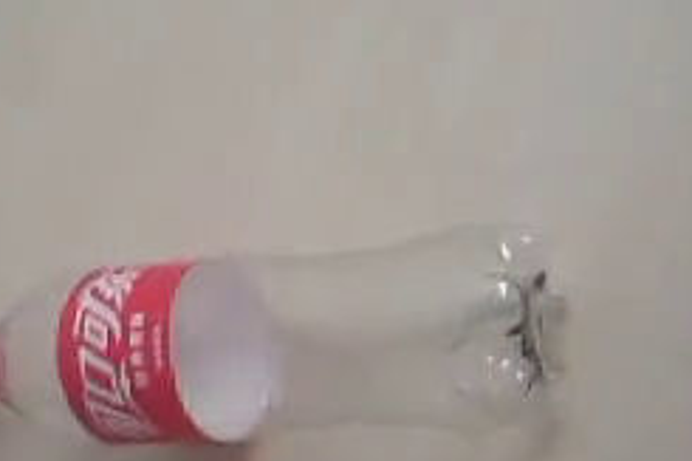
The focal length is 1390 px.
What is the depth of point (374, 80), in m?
0.476
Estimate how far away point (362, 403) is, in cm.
46.7
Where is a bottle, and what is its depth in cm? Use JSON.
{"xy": [427, 329], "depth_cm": 45.7}
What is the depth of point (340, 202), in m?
0.479
